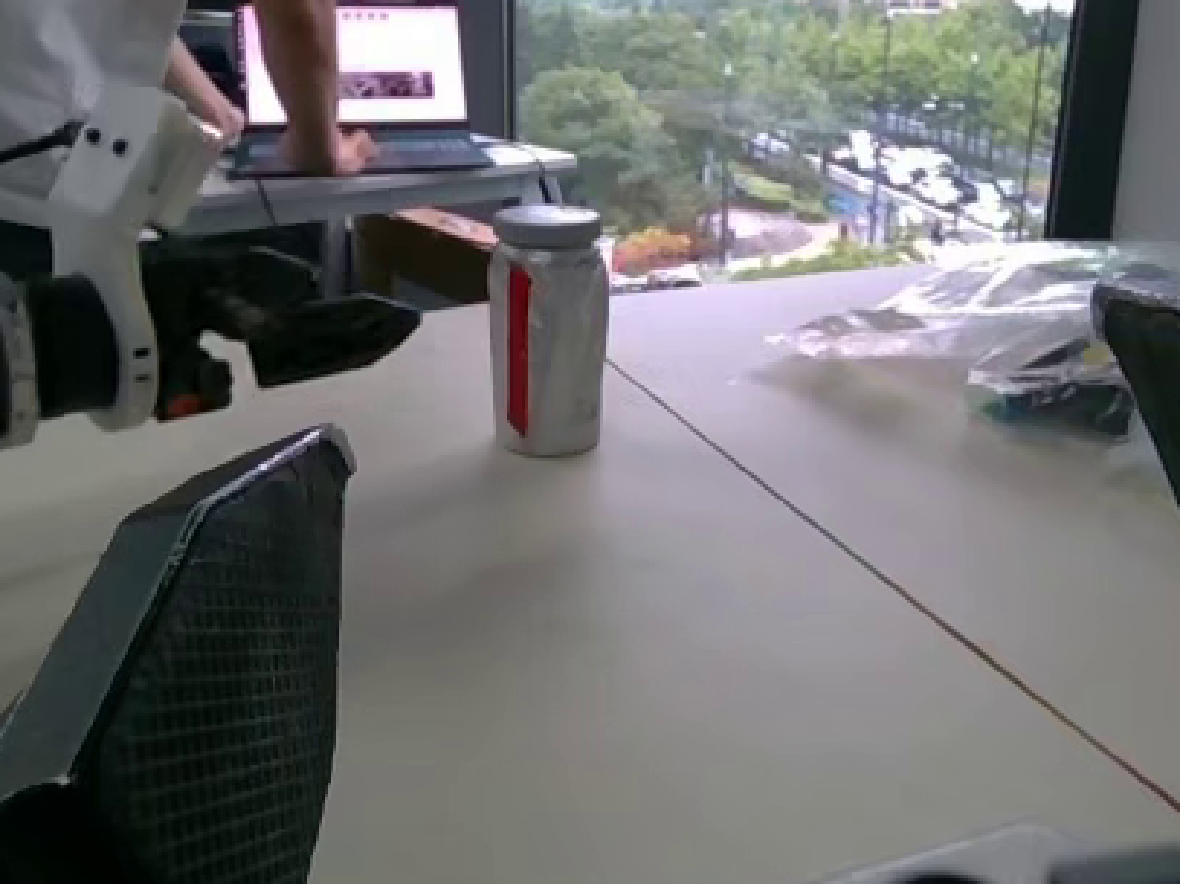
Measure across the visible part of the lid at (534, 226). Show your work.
Physical span ~ 4.8 cm
Opposite edges: (494, 226), (601, 226)
Apparent span = 601 - 494 = 107 px
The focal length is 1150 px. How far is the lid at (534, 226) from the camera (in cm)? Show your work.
Depth = focal length * physical span / apparent span = 1150 * 4.8 / 107 = 51.6 cm
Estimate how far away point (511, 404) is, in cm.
52.6
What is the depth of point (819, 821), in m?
0.30
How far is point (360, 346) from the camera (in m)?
0.45
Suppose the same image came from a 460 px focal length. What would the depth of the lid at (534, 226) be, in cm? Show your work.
Depth = focal length * physical span / apparent span = 460 * 4.8 / 107 = 20.6 cm
